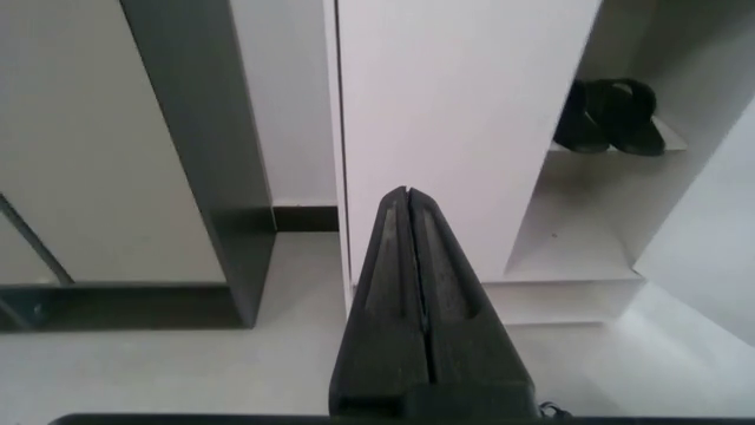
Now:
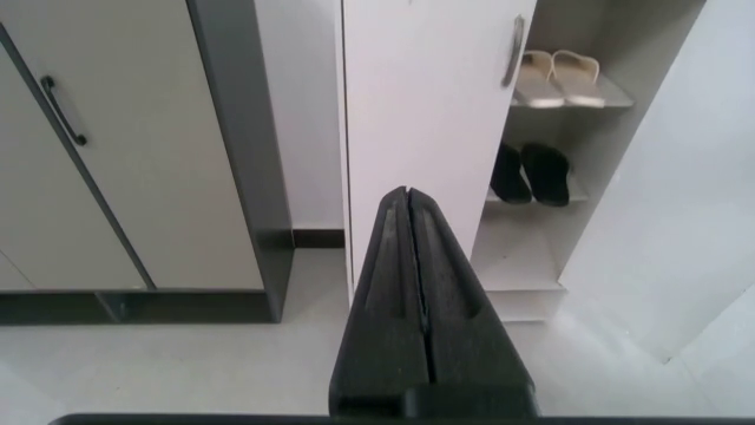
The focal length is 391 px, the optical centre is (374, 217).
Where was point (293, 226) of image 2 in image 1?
[273, 203]
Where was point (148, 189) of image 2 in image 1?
[24, 122]
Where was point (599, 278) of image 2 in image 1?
[705, 260]
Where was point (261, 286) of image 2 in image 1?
[222, 278]
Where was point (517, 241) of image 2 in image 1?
[567, 217]
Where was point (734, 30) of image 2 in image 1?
out of view
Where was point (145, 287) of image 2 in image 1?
[57, 281]
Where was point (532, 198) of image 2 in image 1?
[610, 146]
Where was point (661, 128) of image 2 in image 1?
out of view
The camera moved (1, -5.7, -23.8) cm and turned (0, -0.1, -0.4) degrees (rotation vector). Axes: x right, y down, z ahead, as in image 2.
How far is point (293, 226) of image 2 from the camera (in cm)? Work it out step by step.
Same point in image 1: (273, 203)
Lens distortion: small
Corrected for the turn = (273, 203) rotated by (0, 0.1, 0.4) degrees = (274, 202)
Parallax in y = 202 - 226 = -24 px
Pixels from centre = 202 - 217 = -15 px
Depth = (focal length * move down - pixels from centre * move ahead) / parallax = (391 * (-5.7) - (-15) * (-23.8)) / (-24) = (-2228.7 - 357) / (-24) = -2585.7 / (-24) = 107.7 cm
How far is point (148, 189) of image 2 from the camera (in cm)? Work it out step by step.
Same point in image 1: (24, 122)
Lens distortion: small
Corrected for the turn = (24, 122) rotated by (0, 0.1, 0.4) degrees = (26, 120)
Parallax in x = 26 - 148 = -122 px
Pixels from centre = 26 - 374 = -348 px
Depth = (focal length * move right - pixels from centre * move ahead) / parallax = (391 * 1 - (-348) * (-23.8)) / (-122) = (391 - 8282.4) / (-122) = -7891.4 / (-122) = 64.7 cm
